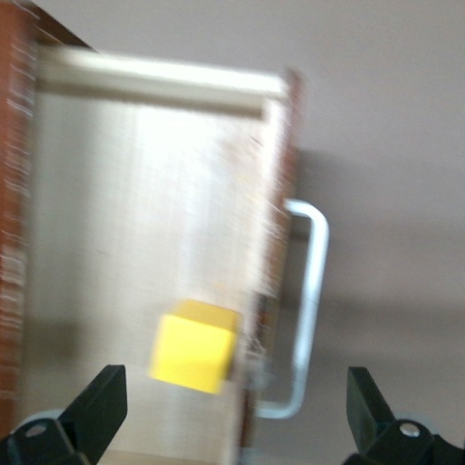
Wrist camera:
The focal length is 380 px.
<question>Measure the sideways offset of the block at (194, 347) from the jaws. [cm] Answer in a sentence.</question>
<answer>The sideways correction needed to align the end effector with the block at (194, 347) is 3.6 centimetres left.</answer>
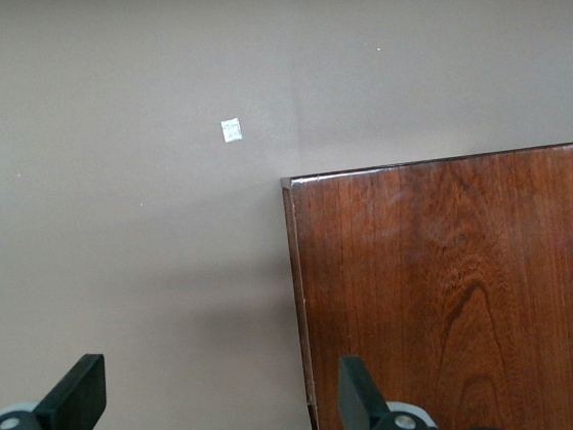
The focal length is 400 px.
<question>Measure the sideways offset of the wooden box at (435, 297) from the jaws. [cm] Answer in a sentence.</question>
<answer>The sideways correction needed to align the end effector with the wooden box at (435, 297) is 18.0 centimetres right.</answer>
